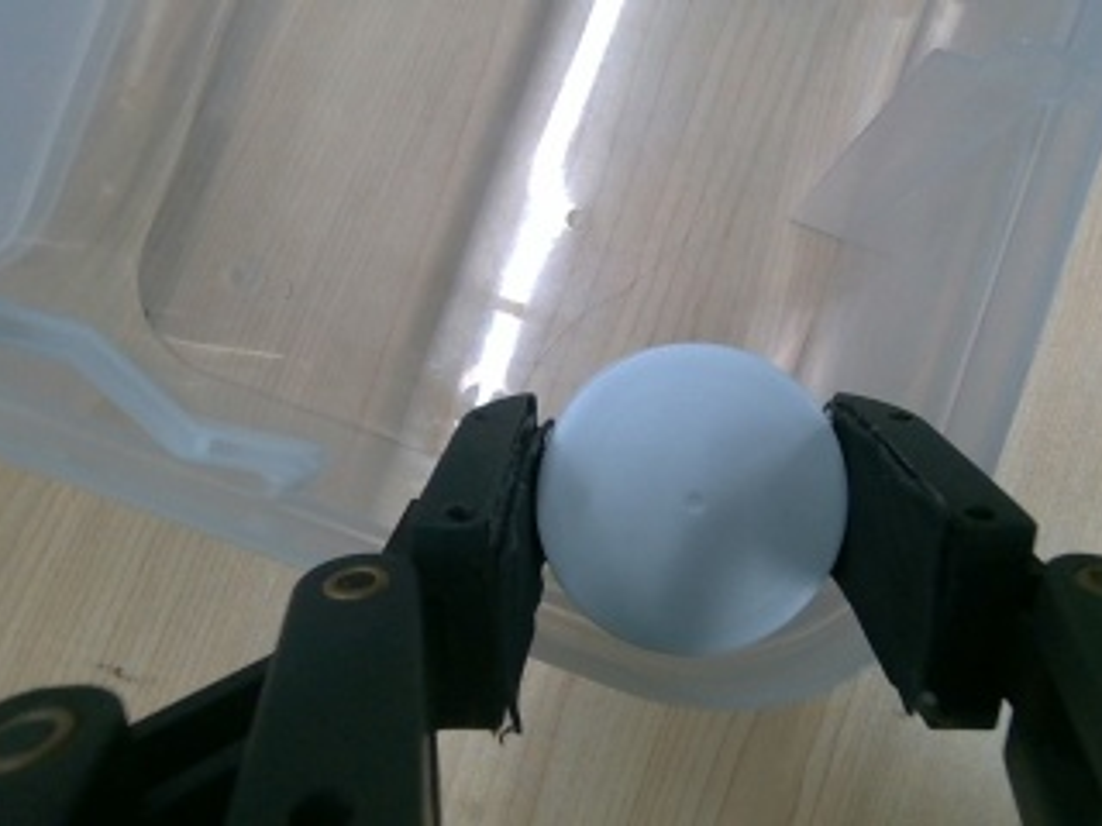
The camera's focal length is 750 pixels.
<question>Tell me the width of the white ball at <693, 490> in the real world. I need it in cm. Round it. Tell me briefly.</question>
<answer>Side to side, the width of the white ball at <693, 490> is about 4 centimeters.</answer>
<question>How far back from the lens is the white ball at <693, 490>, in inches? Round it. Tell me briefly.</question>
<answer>The camera is separated from the white ball at <693, 490> by 3 inches.</answer>
